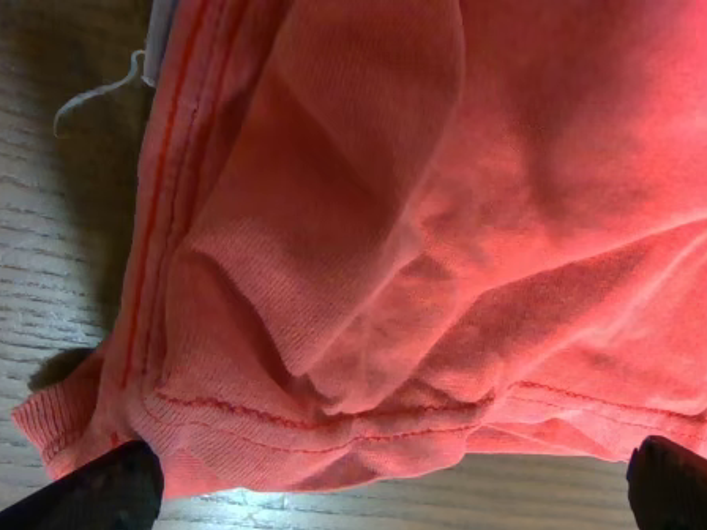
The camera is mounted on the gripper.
what depth is the red fabric near x=516, y=235 at
The camera is 13 cm from the red fabric near x=516, y=235.
Where is the red fabric near x=516, y=235 left-right relative to the gripper fingers, and how far?
Estimate: 3 cm right.
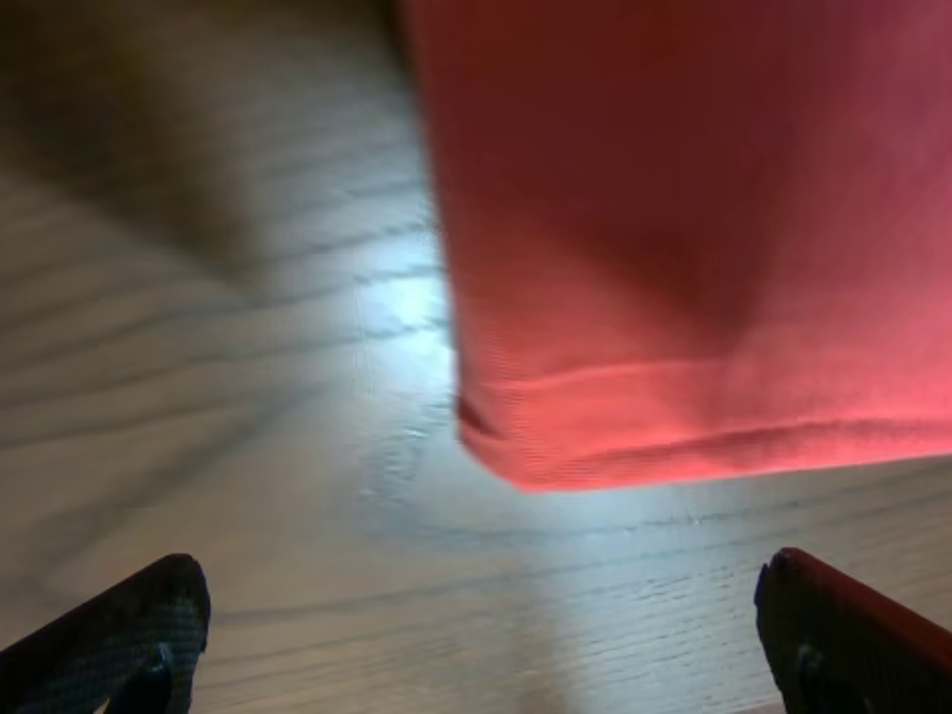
what depth is the red fabric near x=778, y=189 at
The camera is 12 cm from the red fabric.
Where is the red fabric left-right relative to the gripper fingers, and how far?
Estimate: 6 cm right.
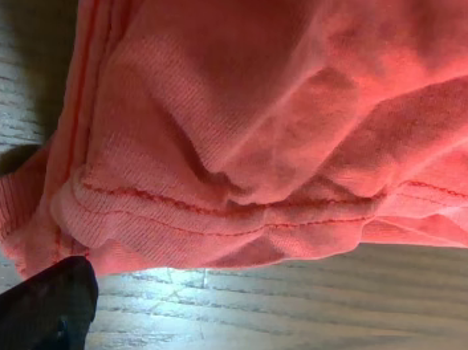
what depth is the red fabric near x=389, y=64 at
The camera is 12 cm from the red fabric.
Where is the red fabric left-right relative to the gripper fingers, and how far?
Estimate: 3 cm right.
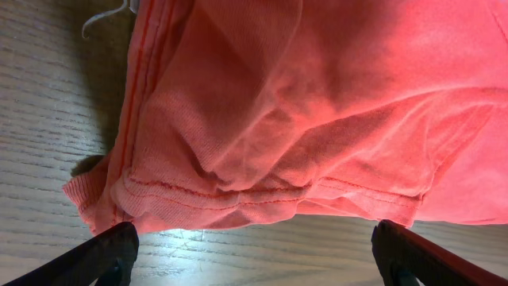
what depth is the red fabric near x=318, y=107 at
The camera is 12 cm from the red fabric.
Where is the red fabric left-right relative to the gripper fingers, and how far?
Estimate: 3 cm right.
